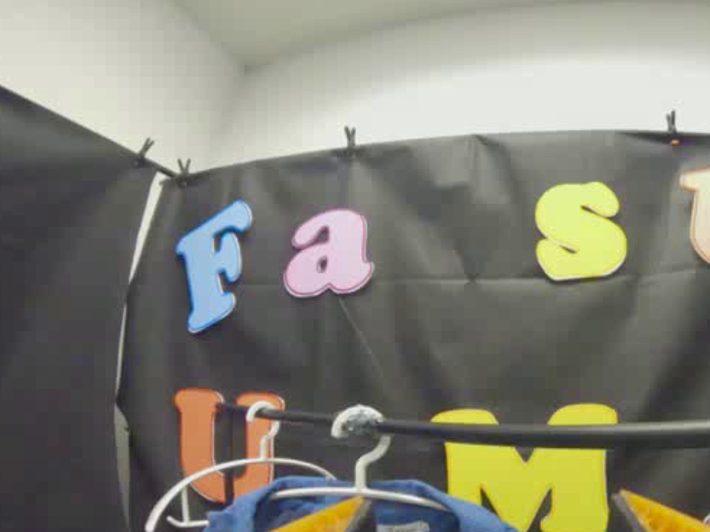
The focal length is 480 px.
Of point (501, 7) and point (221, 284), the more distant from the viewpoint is point (501, 7).
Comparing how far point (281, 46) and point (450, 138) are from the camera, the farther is point (281, 46).
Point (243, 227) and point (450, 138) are 579 mm apart.
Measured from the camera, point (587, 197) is 935 mm away.
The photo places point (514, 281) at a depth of 904 mm.
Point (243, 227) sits 1177 mm from the camera.
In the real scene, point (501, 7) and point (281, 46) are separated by 1158 mm, point to point.
